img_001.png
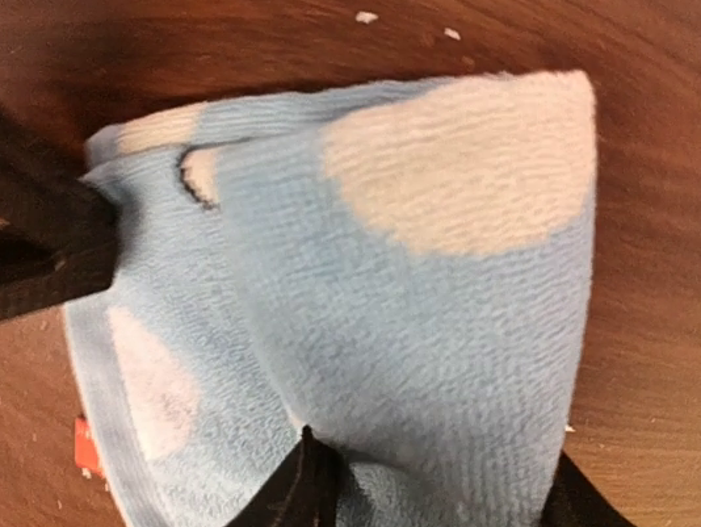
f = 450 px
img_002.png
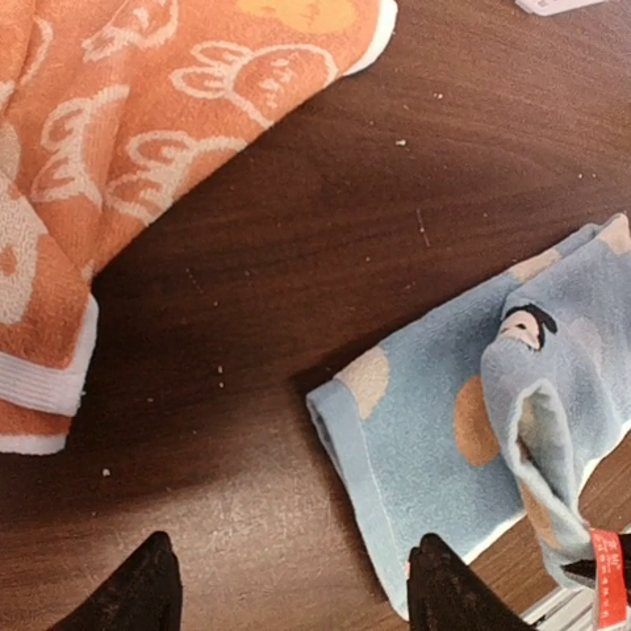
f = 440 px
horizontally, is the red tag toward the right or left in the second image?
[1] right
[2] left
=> [1]
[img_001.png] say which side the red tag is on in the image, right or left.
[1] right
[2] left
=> [2]
